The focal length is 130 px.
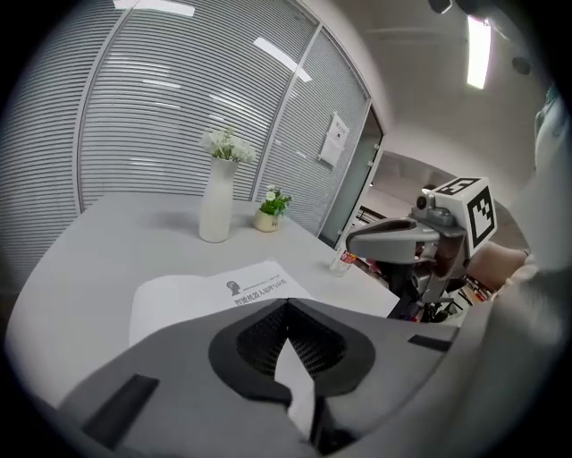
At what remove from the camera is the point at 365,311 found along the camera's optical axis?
12.11 inches

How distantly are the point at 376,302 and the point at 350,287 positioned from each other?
3.93 inches

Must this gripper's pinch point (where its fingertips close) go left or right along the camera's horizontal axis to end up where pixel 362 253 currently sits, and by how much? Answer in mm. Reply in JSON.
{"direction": "right", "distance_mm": 79}

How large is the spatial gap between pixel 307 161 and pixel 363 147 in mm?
1839

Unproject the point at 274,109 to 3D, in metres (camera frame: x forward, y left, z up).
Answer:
(0.735, 0.084, 0.821)

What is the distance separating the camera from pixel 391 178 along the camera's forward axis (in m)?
3.882

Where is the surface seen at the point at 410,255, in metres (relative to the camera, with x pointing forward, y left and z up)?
(0.109, -0.127, -0.026)

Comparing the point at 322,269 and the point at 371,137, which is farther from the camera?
the point at 371,137

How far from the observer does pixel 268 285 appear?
0.288m

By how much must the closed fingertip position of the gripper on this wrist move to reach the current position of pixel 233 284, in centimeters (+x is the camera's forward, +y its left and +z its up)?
(15.1, 12.0, -6.0)

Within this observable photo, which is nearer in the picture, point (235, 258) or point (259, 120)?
point (235, 258)

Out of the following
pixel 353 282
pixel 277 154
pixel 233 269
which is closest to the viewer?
pixel 233 269

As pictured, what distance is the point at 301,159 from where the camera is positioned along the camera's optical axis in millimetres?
1107

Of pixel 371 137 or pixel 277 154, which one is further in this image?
pixel 371 137

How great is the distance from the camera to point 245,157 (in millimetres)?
310

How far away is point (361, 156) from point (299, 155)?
185.8 centimetres

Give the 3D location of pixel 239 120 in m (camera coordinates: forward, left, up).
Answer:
(0.654, 0.289, 0.662)

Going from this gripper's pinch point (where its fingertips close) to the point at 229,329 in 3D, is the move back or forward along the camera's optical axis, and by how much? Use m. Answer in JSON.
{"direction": "back", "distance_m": 0.055}

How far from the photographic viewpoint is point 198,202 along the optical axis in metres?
0.631

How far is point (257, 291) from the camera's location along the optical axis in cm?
26.6

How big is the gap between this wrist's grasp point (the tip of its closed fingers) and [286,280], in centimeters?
22.2

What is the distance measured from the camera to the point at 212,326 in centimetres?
5.5

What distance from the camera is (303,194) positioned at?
133.3 centimetres

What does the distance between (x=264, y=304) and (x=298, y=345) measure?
0.042m

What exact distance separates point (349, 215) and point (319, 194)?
48.84 inches

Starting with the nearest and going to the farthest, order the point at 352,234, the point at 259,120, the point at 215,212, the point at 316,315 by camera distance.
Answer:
the point at 316,315, the point at 352,234, the point at 215,212, the point at 259,120

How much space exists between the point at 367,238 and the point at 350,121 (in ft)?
5.824
